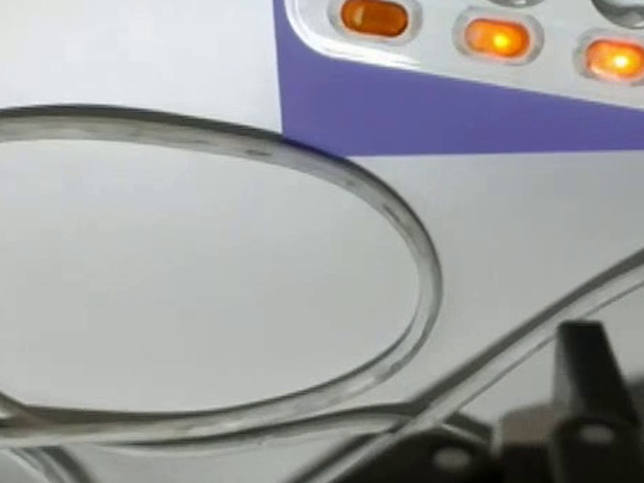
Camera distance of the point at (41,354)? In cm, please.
44.2 cm from the camera.
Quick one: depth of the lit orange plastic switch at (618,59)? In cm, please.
Close to 34.7 cm.
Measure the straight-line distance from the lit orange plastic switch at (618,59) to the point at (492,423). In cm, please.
About 17.9 cm, straight-line.
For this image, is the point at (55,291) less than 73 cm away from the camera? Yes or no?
Yes.
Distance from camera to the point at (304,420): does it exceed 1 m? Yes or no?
No.
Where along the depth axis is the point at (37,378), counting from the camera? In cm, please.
The point at (37,378) sits about 44.7 cm away.
